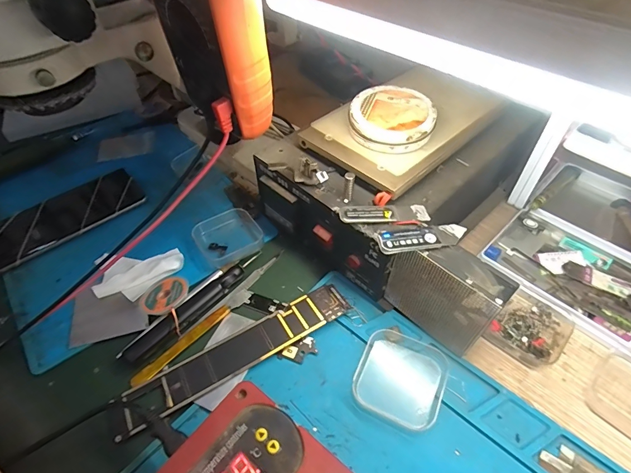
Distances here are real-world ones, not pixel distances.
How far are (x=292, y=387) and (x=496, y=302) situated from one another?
0.537ft

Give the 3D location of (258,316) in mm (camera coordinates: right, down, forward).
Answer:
(-52, 72, 330)

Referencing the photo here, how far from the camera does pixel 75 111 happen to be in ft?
1.668

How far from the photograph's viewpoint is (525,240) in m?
0.395

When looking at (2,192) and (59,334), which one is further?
(2,192)

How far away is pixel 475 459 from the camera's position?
257 mm

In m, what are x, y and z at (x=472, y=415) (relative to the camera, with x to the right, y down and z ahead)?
(0.115, 0.132, 0.274)

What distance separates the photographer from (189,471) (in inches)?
8.08

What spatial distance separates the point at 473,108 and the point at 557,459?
299mm

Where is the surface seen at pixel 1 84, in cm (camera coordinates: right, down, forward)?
(-24.8, -12.0, 28.2)

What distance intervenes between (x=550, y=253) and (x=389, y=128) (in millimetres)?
211

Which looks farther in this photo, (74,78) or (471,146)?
(471,146)

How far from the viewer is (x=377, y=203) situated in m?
0.302

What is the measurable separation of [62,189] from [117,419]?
28.3 centimetres

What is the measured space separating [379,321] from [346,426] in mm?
90

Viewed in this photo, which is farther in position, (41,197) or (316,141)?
(41,197)

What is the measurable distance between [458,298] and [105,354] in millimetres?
290

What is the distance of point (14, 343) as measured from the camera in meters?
0.303

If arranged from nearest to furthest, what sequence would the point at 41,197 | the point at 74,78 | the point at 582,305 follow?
the point at 74,78 → the point at 582,305 → the point at 41,197

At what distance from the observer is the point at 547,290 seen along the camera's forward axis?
0.354 m

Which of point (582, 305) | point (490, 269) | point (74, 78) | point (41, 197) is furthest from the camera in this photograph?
point (41, 197)

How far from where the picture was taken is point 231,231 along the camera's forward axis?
1.316ft

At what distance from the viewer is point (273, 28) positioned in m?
0.599
